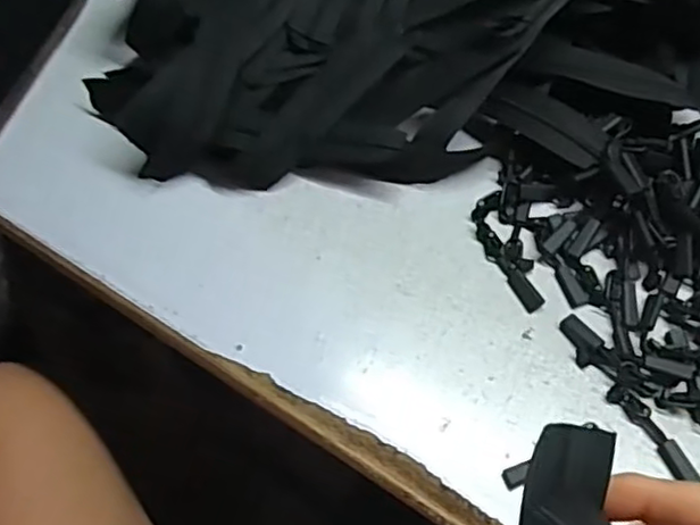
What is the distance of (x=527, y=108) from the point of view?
0.419m

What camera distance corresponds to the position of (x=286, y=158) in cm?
41.6

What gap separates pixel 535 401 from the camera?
34.2 centimetres

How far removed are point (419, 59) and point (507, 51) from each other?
0.164 ft

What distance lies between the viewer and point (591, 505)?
21.0 centimetres

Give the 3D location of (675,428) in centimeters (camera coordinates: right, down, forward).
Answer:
(15.4, 7.9, 32.9)

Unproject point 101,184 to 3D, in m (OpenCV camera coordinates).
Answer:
(-0.139, -0.042, 0.430)

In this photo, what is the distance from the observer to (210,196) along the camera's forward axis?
42.5 cm

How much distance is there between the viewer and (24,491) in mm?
425

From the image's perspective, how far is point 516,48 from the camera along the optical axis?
0.402 meters

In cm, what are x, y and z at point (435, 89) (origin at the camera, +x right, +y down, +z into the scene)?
(4.9, -9.6, 42.1)

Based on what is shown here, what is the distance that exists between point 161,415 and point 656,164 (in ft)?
2.068

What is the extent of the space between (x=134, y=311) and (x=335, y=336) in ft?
0.342

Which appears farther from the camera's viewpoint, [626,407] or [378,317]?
[378,317]

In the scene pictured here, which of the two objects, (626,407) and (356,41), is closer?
(626,407)

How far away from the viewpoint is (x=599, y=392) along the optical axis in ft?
1.128

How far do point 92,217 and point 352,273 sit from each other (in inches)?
5.92

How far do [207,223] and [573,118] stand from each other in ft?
0.694

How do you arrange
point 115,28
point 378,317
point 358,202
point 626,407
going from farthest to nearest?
point 115,28
point 358,202
point 378,317
point 626,407

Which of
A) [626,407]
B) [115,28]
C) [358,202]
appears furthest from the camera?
[115,28]

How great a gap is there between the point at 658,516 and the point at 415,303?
0.187m

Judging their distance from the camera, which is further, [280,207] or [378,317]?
[280,207]

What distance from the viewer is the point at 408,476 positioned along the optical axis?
0.332m
